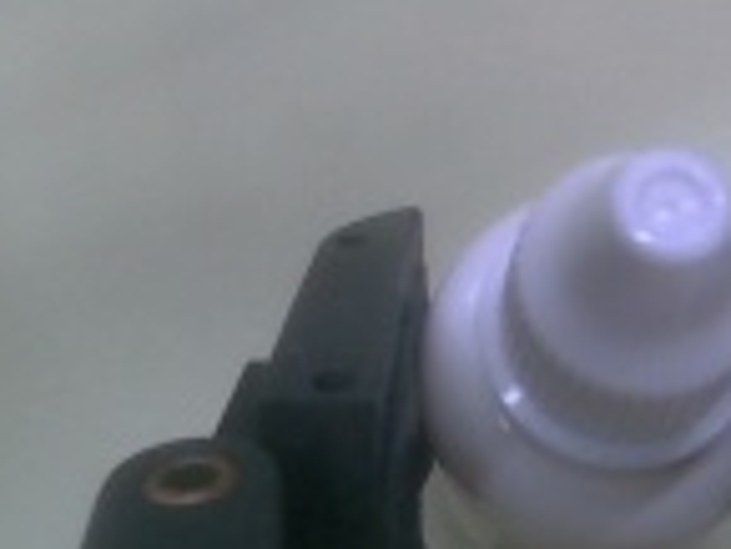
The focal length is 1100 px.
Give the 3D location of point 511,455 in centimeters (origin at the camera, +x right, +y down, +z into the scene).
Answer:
(1.1, 1.4, 8.4)

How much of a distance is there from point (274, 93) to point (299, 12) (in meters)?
0.013

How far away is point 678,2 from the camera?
15.0 cm

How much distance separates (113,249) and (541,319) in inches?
3.25

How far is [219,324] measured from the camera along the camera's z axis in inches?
5.59

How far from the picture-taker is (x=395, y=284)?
8.9 cm

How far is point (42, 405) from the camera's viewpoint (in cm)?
14.0

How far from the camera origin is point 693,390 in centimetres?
7.4

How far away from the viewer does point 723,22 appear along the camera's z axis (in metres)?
0.149

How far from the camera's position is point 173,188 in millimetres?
148

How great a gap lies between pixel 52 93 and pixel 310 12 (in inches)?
1.44

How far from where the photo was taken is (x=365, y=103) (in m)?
0.150

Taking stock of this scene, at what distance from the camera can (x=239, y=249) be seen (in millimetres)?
145

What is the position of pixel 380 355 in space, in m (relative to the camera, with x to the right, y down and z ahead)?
(0.001, 0.006, 0.079)

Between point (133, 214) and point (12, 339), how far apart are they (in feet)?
0.071

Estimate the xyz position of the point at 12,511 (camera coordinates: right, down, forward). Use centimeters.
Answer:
(-4.1, 2.8, 13.6)
